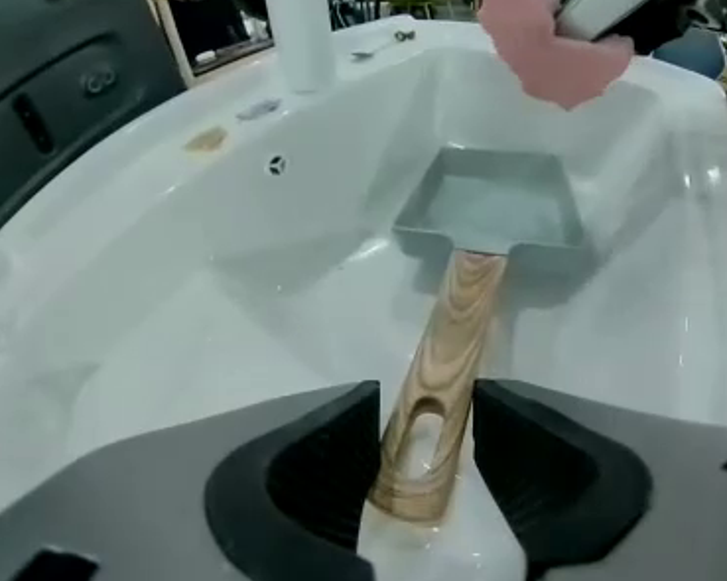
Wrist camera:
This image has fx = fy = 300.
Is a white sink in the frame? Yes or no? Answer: Yes.
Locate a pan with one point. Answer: <493, 201>
